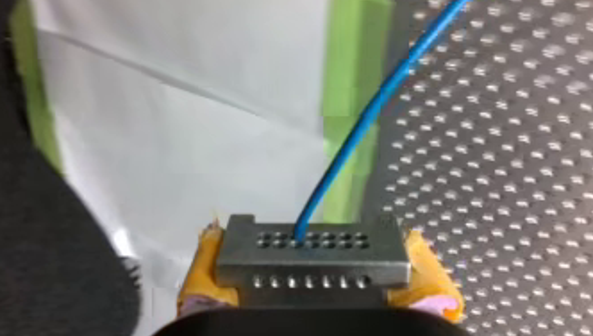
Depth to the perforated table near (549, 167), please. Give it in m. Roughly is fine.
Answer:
0.37 meters
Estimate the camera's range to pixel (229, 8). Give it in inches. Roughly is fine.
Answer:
18 inches
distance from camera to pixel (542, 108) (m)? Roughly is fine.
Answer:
0.36 meters
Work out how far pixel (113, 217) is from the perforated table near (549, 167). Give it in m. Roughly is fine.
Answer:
0.54 meters
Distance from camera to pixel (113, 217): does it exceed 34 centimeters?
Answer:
yes
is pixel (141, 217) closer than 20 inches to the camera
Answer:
no
